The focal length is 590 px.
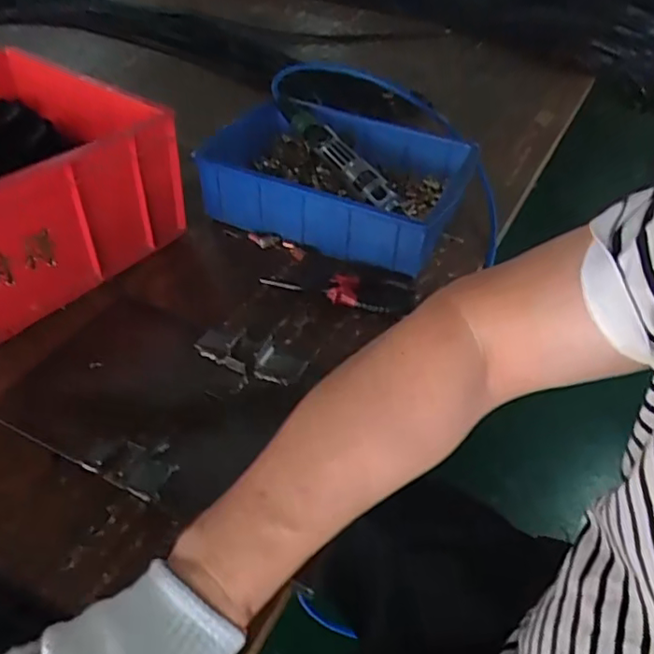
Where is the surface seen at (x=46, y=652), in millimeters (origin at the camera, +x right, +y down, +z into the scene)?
(-144, 166, 300)

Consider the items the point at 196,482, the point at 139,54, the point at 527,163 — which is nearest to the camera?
the point at 196,482

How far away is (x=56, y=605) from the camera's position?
0.38 m

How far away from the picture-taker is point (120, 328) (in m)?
0.53

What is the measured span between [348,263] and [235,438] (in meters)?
0.26

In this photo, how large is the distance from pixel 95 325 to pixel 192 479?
0.622ft

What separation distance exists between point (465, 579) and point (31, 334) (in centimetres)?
47.8

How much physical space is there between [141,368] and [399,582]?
324mm

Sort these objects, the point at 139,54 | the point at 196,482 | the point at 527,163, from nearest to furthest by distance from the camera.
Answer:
the point at 196,482, the point at 527,163, the point at 139,54

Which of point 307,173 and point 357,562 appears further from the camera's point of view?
point 307,173

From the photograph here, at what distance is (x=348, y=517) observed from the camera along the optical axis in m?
0.37

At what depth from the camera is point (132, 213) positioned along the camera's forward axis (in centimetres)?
59.4

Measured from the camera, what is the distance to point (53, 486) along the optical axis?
439 mm

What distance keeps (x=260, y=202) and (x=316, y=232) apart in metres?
0.07

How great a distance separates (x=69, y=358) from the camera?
0.51 meters

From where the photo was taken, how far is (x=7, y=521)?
416 mm

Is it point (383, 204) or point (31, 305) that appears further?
point (383, 204)

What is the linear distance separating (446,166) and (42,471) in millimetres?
568

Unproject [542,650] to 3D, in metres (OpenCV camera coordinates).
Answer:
(0.126, 0.190, 0.344)

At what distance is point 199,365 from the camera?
0.51 metres

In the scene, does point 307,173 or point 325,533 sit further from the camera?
point 307,173

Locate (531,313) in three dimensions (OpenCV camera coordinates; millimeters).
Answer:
(126, -8, 363)

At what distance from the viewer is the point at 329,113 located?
699mm
